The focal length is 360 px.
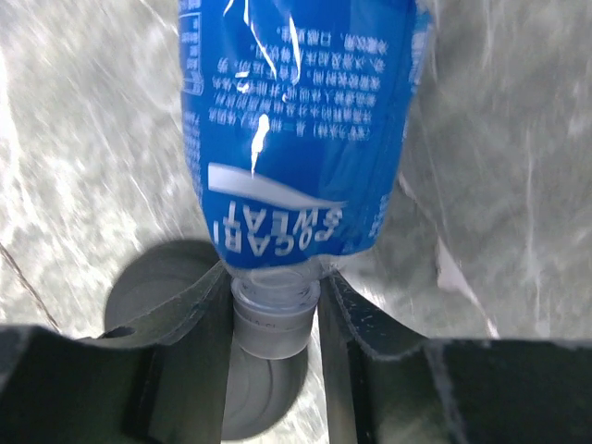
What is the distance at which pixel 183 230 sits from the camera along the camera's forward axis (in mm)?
174

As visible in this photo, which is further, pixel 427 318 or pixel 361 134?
pixel 427 318

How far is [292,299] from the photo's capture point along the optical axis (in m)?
0.115

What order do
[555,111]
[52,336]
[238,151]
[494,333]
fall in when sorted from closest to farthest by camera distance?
[52,336]
[238,151]
[555,111]
[494,333]

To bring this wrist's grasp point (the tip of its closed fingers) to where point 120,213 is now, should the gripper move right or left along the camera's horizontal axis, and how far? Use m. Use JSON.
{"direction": "left", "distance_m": 0.083}

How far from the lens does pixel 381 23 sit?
0.075m

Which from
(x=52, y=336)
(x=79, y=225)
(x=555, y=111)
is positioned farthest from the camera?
(x=79, y=225)

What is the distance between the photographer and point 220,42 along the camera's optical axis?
0.076m

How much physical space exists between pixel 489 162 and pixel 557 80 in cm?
3.1

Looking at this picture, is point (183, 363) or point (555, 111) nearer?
point (183, 363)

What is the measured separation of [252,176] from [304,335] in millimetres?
66

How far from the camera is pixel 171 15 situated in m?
0.145

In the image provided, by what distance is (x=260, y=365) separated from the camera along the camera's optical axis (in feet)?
0.533

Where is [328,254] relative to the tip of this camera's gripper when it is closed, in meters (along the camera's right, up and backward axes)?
(0.015, 0.009, 0.048)

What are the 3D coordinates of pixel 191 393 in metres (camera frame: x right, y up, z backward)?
(-0.019, -0.031, -0.066)

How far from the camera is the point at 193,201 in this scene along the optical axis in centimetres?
16.8

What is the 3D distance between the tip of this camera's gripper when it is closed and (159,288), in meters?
0.060

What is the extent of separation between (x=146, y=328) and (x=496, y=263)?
0.397ft

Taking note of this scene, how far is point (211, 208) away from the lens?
9.3 centimetres

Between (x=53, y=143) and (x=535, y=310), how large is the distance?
0.761 ft

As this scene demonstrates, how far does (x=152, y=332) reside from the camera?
75 millimetres

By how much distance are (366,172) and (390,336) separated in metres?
0.040

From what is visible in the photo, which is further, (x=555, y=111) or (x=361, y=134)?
(x=555, y=111)

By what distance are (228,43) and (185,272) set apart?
0.111 metres

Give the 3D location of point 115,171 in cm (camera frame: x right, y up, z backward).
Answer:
(-8.8, 2.6, -17.7)

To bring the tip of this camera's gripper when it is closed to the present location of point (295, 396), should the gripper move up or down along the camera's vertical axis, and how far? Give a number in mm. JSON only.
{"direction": "down", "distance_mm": 68}

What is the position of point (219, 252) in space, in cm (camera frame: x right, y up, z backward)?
(-2.1, -0.8, -10.0)
